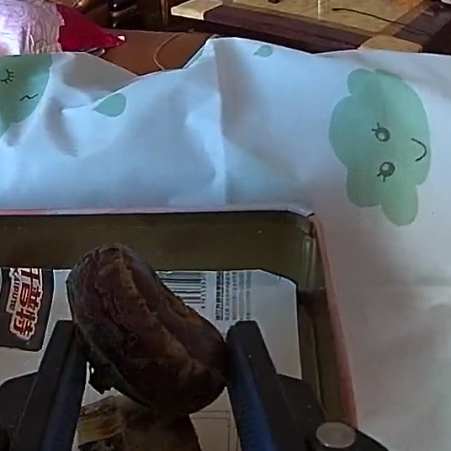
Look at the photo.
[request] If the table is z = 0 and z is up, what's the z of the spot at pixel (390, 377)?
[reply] Its height is 0.0 centimetres.
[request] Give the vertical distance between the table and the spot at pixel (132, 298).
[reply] It's 7.2 centimetres up.
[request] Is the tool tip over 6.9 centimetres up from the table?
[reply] no
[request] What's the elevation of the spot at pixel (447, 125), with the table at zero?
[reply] It's 5.0 centimetres up.
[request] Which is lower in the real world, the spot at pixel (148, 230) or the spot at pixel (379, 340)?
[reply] It's the spot at pixel (379, 340).
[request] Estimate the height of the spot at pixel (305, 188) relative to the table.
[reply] It's 3.1 centimetres up.
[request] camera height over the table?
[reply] The camera is at 15.0 centimetres.
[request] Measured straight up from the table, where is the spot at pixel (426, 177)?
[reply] It's 3.1 centimetres up.
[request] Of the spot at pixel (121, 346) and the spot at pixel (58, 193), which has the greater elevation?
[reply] It's the spot at pixel (121, 346).
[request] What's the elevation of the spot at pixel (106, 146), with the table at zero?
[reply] It's 4.5 centimetres up.
